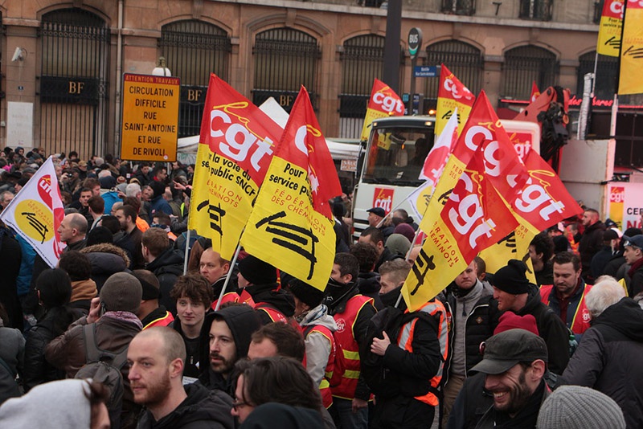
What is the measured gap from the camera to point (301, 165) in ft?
19.1

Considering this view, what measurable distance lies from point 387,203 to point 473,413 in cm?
1118

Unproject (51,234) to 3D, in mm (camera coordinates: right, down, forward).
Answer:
(-2354, 179, 8008)

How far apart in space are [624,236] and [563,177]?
20.4ft

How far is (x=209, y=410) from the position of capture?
12.2ft

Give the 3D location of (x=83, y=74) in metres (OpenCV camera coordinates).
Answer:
(-7.51, -4.42, 28.89)

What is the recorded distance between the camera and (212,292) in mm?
5246

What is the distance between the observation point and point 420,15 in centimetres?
3145

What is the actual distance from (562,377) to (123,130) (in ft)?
25.2

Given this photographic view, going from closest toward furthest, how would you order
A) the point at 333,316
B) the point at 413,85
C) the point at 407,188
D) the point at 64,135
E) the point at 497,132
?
the point at 333,316
the point at 497,132
the point at 407,188
the point at 413,85
the point at 64,135

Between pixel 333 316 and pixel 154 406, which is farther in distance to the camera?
pixel 333 316

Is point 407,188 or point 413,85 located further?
point 413,85

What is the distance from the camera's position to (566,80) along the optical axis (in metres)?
32.7

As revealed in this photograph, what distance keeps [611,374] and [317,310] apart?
1648mm

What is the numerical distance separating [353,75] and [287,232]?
26.3 m

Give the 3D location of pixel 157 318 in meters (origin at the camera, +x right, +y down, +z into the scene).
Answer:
(-0.96, 0.61, 5.34)

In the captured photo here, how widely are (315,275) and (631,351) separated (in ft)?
5.92

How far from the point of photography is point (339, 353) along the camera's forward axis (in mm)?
5590

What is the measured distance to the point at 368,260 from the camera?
23.0 ft

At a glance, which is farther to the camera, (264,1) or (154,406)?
(264,1)

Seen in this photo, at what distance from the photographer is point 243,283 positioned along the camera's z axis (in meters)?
5.94

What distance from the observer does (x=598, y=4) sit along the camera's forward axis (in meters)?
32.5

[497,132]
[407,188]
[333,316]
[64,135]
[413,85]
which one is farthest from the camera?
[64,135]
